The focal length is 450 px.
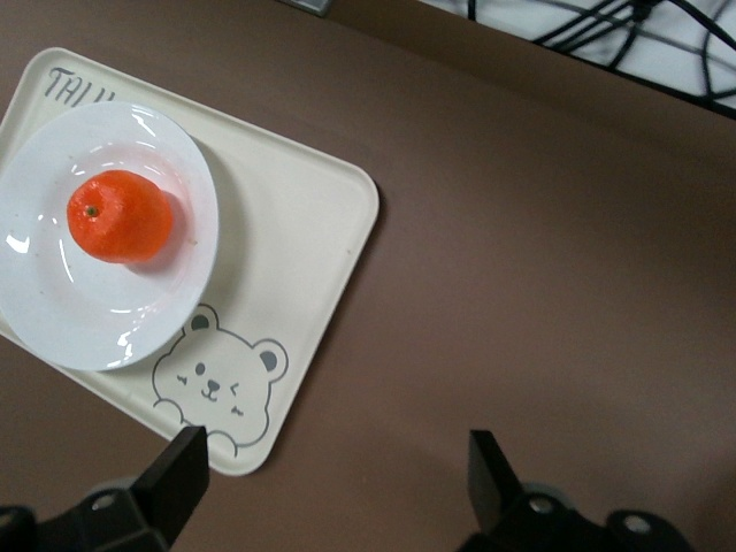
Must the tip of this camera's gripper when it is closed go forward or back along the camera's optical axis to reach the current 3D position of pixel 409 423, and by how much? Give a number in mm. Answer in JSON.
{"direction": "forward", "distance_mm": 172}

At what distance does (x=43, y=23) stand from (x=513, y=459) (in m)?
0.592

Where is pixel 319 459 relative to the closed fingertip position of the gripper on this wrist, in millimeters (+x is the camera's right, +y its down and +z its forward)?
(-30, 83, 184)

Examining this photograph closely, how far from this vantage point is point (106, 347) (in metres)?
0.371

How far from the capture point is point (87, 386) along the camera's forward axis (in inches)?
15.51

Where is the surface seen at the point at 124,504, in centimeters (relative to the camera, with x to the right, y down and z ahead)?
(-6.0, 5.5, 10.7)

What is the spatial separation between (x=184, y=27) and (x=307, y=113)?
155 millimetres

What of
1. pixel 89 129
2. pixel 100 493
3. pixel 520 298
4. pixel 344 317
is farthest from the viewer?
pixel 89 129

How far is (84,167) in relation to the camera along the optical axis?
0.401m

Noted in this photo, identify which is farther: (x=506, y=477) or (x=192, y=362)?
(x=192, y=362)

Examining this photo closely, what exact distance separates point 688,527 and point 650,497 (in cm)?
2.8

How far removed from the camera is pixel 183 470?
13.1 cm

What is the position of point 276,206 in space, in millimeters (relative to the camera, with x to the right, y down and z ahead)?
(-79, -60, 371)

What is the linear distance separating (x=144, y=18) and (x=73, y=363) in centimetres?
32.4

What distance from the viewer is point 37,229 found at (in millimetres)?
402

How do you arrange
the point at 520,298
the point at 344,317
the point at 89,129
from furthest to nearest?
the point at 89,129
the point at 344,317
the point at 520,298

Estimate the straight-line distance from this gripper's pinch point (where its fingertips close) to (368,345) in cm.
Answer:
18.3

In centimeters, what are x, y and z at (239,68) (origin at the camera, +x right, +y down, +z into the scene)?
(-11.6, -18.6, 39.2)

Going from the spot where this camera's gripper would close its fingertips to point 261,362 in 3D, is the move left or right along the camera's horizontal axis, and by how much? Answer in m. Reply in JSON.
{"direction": "left", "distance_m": 0.078}

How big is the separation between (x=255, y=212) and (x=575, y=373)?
0.278 meters

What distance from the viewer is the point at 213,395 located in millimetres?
367

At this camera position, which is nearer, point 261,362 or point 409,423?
point 409,423

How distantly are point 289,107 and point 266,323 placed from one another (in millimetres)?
184

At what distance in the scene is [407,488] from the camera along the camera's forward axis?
0.332 metres

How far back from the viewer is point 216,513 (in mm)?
362

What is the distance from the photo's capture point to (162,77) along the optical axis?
1.341 feet
